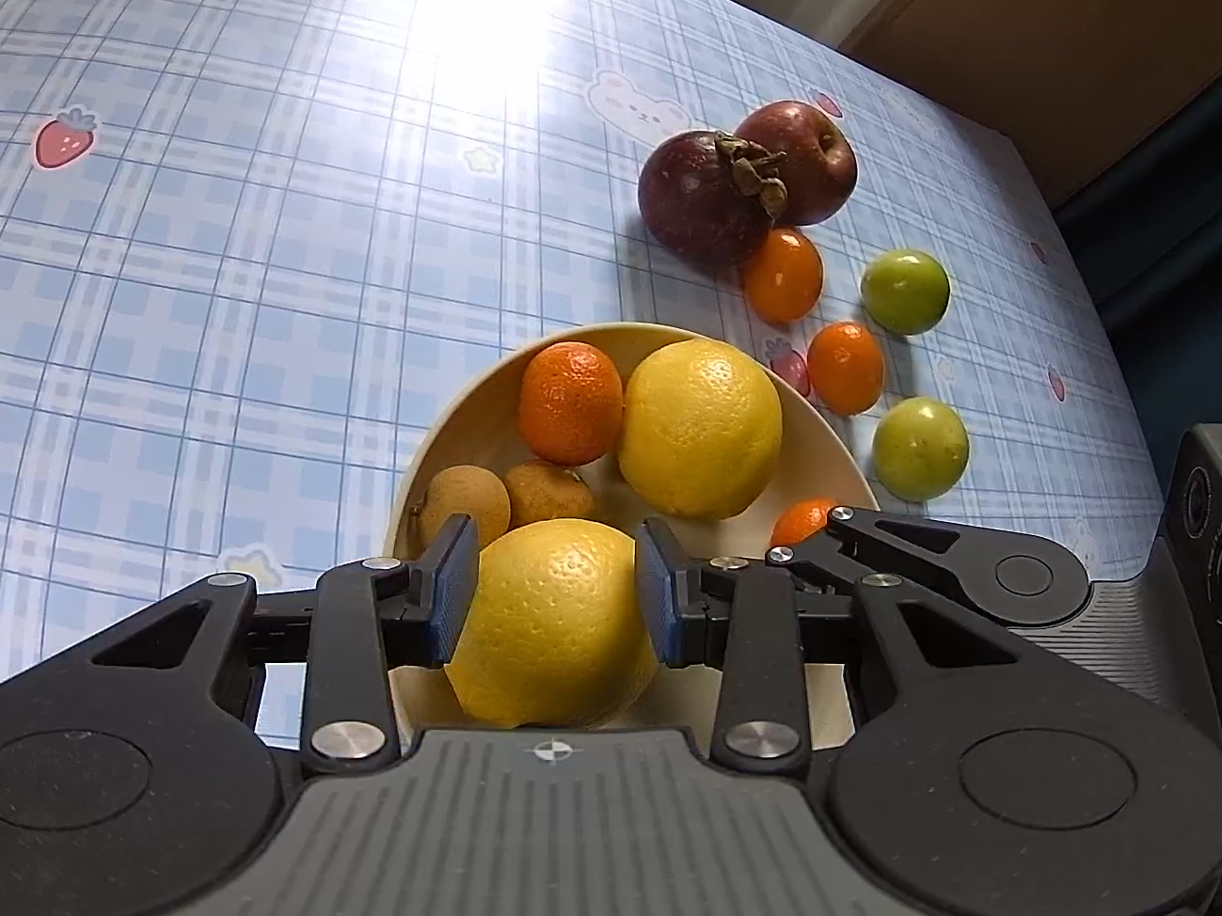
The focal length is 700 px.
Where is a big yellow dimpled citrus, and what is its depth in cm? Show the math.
Location: (702, 423)
Edge pixels: (689, 516), (714, 340)
Size in pixels = √((714 - 689)² + (516 - 340)²) = 178 px
True size ≈ 5.8 cm
Distance = focal length · true size / size in pixels = 700 · 5.8 / 178 = 22.8 cm
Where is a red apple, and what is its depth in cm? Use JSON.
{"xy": [817, 172], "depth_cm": 31.1}
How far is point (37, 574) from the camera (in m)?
0.148
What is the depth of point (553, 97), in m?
0.321
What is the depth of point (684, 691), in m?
0.205
